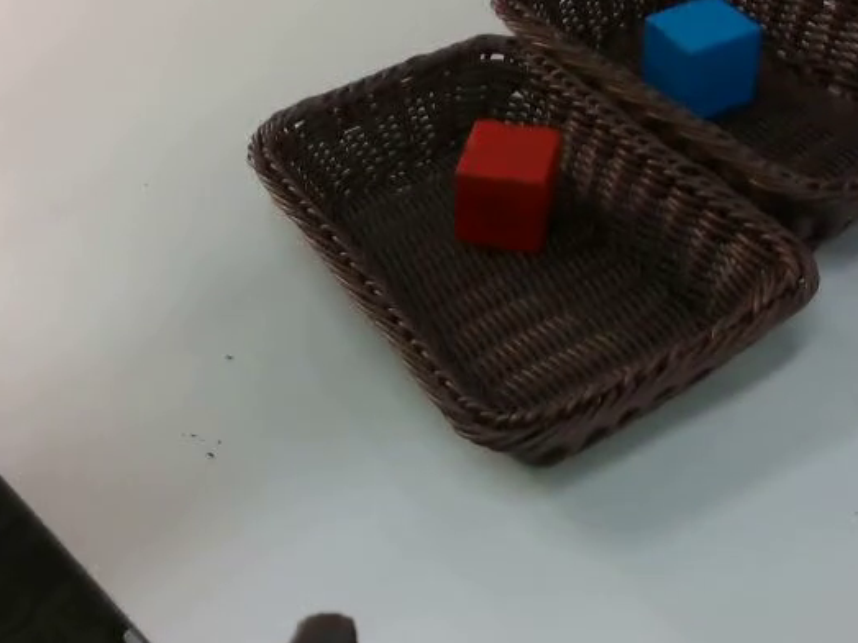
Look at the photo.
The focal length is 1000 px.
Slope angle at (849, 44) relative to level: 72°
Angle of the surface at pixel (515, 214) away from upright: 2°
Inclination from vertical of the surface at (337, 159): 22°
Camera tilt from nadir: 46°
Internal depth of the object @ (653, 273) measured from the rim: 52 millimetres
